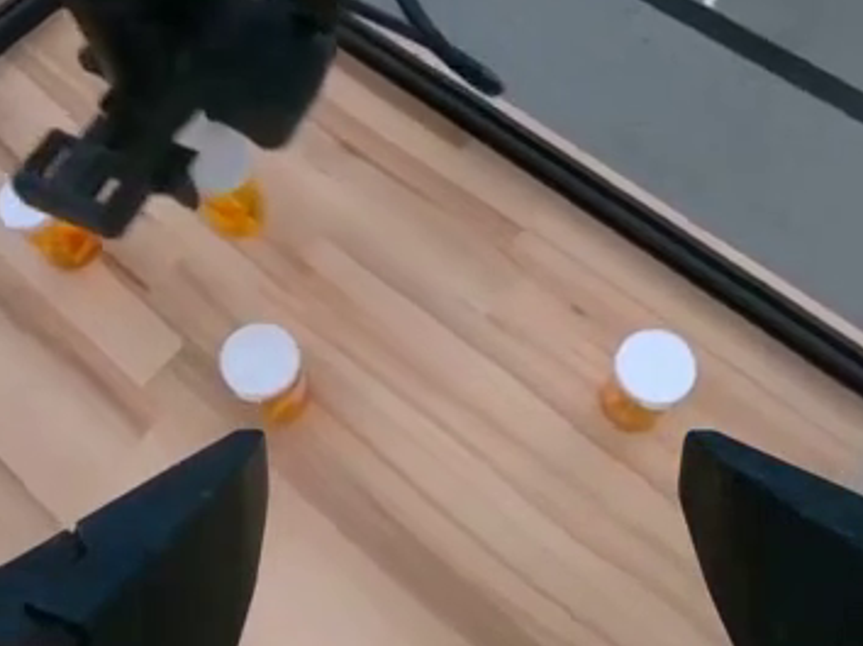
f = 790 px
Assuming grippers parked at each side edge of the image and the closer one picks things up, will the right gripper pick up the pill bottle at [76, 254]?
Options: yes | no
no
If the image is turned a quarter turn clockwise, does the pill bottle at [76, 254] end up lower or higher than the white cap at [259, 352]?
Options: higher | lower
higher
